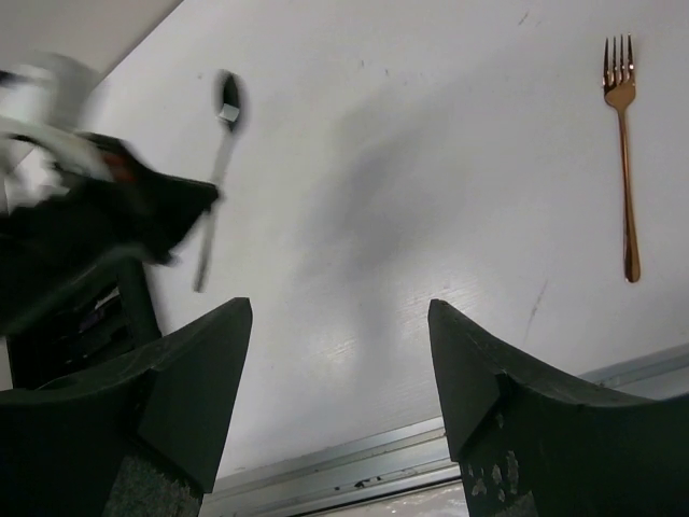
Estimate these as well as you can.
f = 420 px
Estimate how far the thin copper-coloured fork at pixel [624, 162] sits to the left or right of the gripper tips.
About 24.0 cm right, I think.
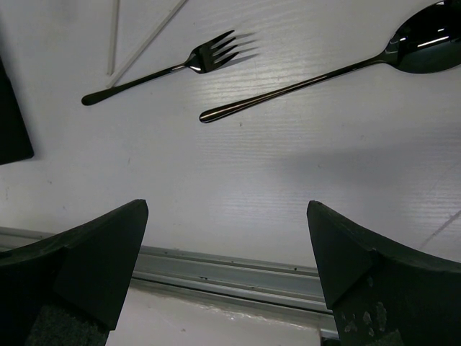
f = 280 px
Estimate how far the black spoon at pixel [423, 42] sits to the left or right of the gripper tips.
About 11.7 cm right, I think.
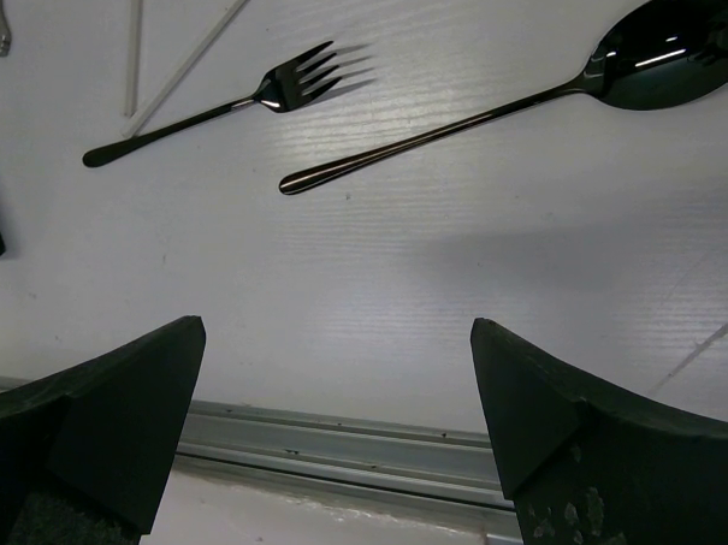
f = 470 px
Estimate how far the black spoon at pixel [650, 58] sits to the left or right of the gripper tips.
About 11.2 cm right, I think.
